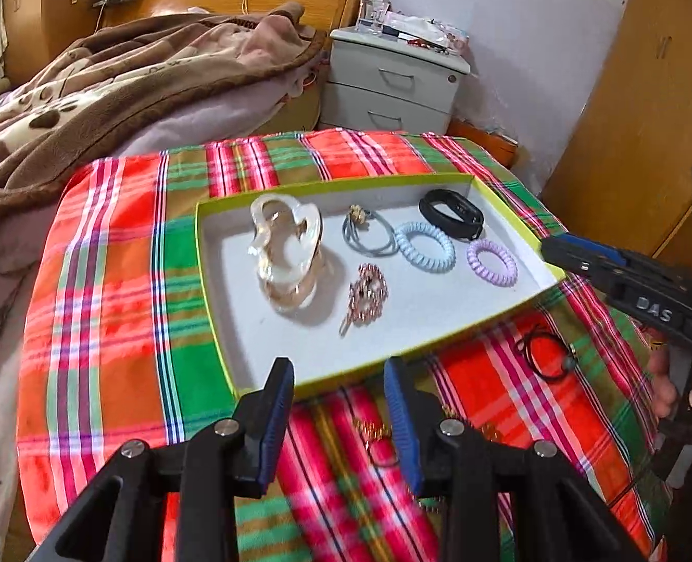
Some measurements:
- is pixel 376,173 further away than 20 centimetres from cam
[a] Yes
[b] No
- a
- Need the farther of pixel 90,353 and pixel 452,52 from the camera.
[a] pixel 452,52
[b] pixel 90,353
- a
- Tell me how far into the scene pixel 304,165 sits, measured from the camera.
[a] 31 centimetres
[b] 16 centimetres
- a
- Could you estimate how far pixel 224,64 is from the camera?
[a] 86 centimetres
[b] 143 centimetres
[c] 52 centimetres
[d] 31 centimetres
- c
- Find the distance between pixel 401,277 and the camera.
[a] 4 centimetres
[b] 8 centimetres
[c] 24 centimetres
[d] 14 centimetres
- c
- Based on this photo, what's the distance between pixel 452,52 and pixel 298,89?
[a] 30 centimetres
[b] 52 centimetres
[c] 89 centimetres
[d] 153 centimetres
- b
